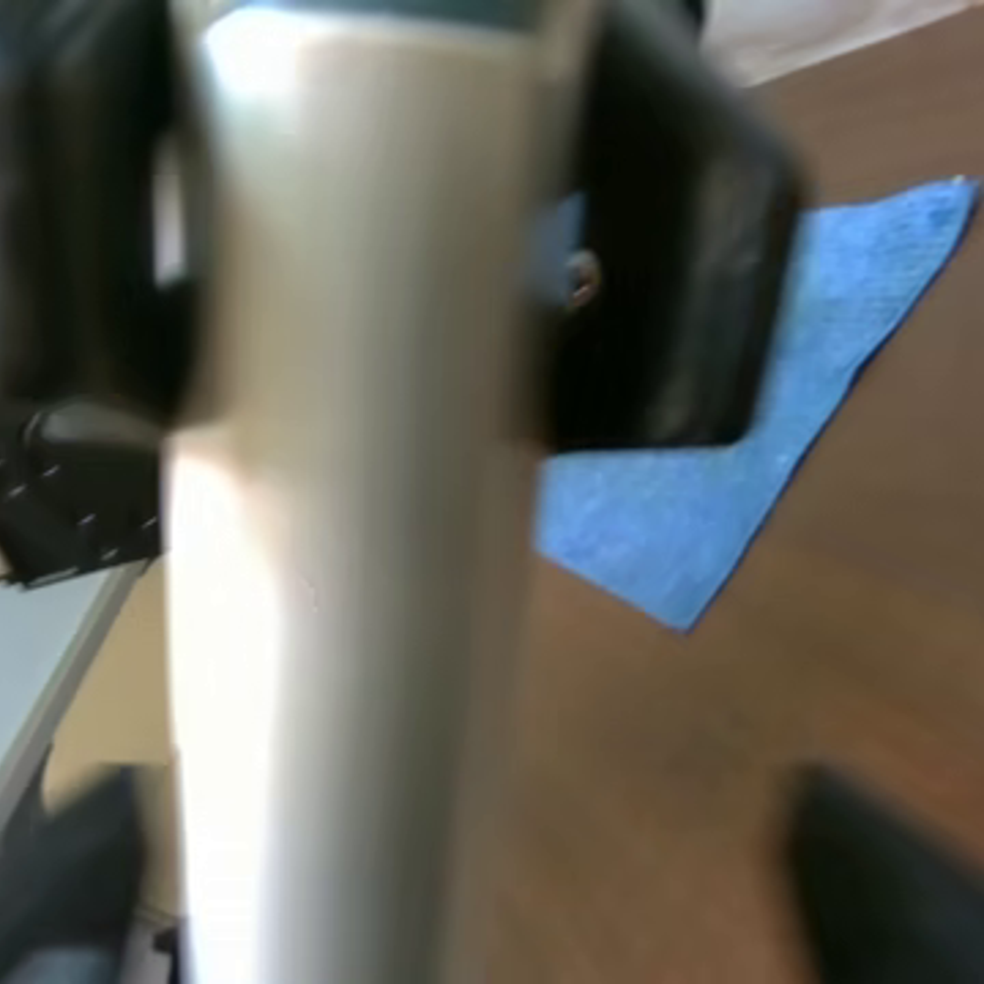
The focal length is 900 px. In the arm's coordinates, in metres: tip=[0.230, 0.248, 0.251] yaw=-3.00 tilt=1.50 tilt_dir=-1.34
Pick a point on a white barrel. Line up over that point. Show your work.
White barrel: pixel (348, 548)
Spot straight below the gripper: right of the image
Error right in the image ≈ 0.024 m, after correcting for the viewing angle (in raw pixels, the point is left of the landing spot)
Error up in the image ≈ -0.004 m
Image right, in the arm's axes = (cos(yaw), sin(yaw)) = (cos(-3.00), sin(-3.00)) = (-0.990, -0.141)
Image up, in the arm's axes = (-sin(yaw), cos(yaw)) = (0.141, -0.990)
Move = error right × image right + error up × image up = 0.024 × (-0.990, -0.141) + (-0.004) × (0.141, -0.990) = (-0.024, 0.001) m
Target = tip + move = (0.230, 0.248) + (-0.024, 0.001) = (0.206, 0.249) m
Length of the move = √((-0.024)² + 0.001²) = 0.024 m
Lined up before the move (within 0.02 m)? 0.024 ≥ 0.02, so no
